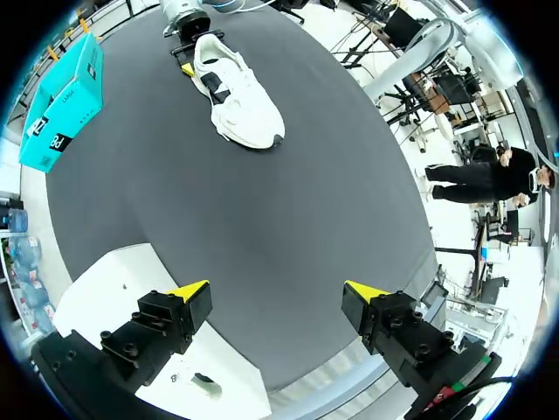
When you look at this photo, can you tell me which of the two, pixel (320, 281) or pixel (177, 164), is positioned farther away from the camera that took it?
Pixel (320, 281)

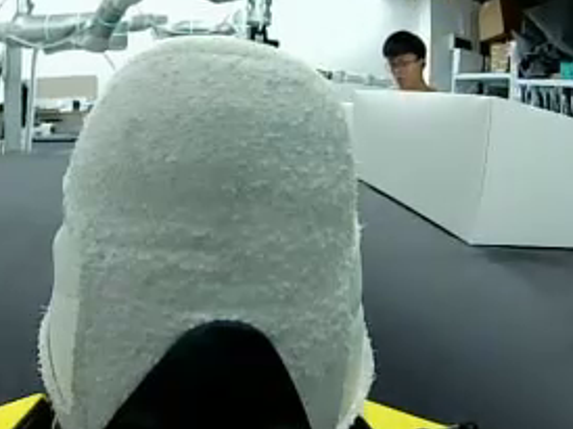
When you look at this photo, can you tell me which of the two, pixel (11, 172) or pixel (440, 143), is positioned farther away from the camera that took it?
Pixel (11, 172)

